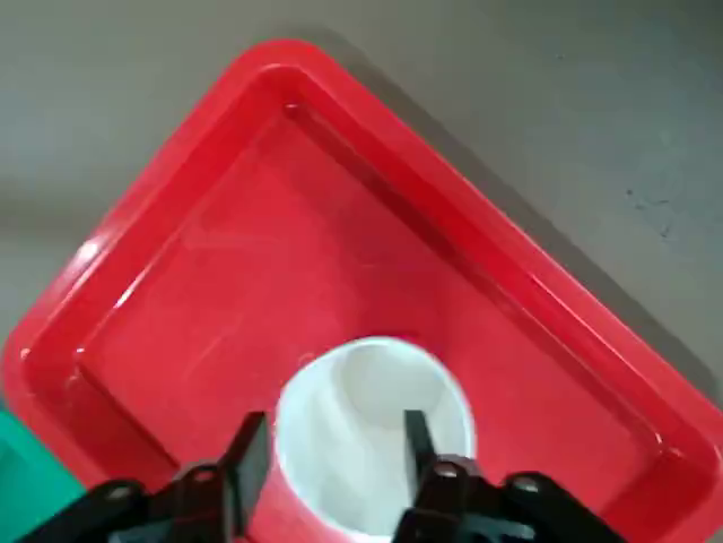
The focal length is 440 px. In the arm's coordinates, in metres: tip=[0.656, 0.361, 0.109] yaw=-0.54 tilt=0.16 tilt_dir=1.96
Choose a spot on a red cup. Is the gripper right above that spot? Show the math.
Red cup: at (362, 378)
Going straight down, the gripper lands at: (360, 384)
Gap right in the picture: about 0.001 m
Gap up in the picture: about 0.003 m
Picture right, in the arm's axes = (cos(yaw), sin(yaw)) = (cos(-0.54), sin(-0.54)) = (0.858, -0.514)
Picture up, in the arm's axes = (-sin(yaw), cos(yaw)) = (0.514, 0.858)
Move = gap right * picture right + gap up * picture up = 0.001 * (0.858, -0.514) + 0.003 * (0.514, 0.858) = (0.002, 0.002) m
New position = tip + move = (0.656, 0.361) + (0.002, 0.002) = (0.658, 0.363) m
Length of the move = sqrt(0.002^2 + 0.002^2) = 0.003 m
Lined up (within 0.02 m)? 0.003 < 0.02, so yes
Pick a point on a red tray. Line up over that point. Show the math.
Red tray: at (237, 273)
Going straight down, the gripper lands at: (360, 384)
Gap right in the picture: about -0.079 m
Gap up in the picture: about 0.053 m
Picture right, in the arm's axes = (cos(yaw), sin(yaw)) = (cos(-0.54), sin(-0.54)) = (0.858, -0.514)
Picture up, in the arm's axes = (-sin(yaw), cos(yaw)) = (0.514, 0.858)
Move = gap right * picture right + gap up * picture up = -0.079 * (0.858, -0.514) + 0.053 * (0.514, 0.858) = (-0.041, 0.086) m
New position = tip + move = (0.656, 0.361) + (-0.041, 0.086) = (0.615, 0.447) m
Length of the move = sqrt((-0.041)^2 + 0.086^2) = 0.095 m
Lined up before the move (within 0.02 m)? 0.095 >= 0.02, so no
